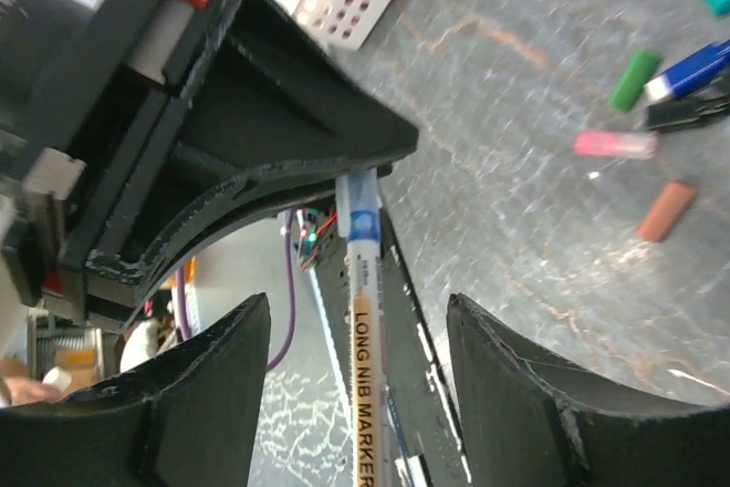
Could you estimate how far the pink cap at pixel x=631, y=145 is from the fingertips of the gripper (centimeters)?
approx 18.3 cm
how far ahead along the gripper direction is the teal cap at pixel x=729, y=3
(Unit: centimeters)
14.0 cm along the approach axis.
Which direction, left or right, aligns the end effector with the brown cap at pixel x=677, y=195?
Easy: right.
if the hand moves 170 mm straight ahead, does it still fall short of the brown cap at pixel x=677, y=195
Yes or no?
no
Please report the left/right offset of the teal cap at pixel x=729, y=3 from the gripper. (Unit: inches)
6.6 in to the right, approximately.
